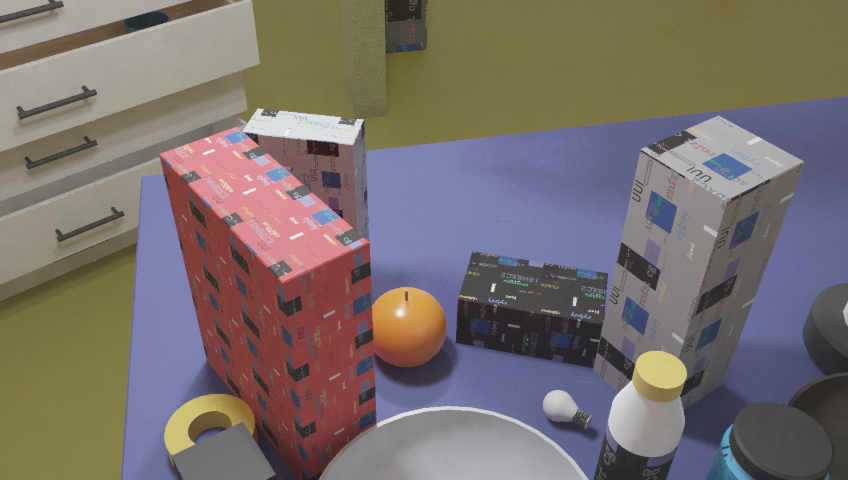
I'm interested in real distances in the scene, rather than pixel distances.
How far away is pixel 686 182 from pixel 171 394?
16.62 inches

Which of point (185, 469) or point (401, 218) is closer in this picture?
point (185, 469)

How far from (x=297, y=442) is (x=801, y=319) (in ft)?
1.51

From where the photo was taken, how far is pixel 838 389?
0.62m

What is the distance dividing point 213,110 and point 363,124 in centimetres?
124.1

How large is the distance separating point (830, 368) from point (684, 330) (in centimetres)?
18.7

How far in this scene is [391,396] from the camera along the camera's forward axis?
64.7cm

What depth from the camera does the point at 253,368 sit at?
22.33 inches

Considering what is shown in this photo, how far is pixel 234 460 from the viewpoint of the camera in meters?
0.54

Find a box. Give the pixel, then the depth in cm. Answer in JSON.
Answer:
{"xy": [276, 296], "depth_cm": 46.6}

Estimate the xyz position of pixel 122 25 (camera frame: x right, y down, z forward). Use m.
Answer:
(-0.640, -0.455, 1.720)

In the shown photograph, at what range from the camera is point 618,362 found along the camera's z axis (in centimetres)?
63.7

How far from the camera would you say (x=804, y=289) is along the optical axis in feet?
2.46

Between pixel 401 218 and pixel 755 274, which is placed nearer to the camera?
pixel 755 274

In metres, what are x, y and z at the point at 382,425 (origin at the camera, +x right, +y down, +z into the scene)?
(-0.029, 0.128, 0.560)

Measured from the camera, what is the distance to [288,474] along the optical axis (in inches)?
23.23

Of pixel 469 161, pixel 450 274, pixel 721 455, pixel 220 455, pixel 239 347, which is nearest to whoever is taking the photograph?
pixel 721 455

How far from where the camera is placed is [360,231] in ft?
2.26
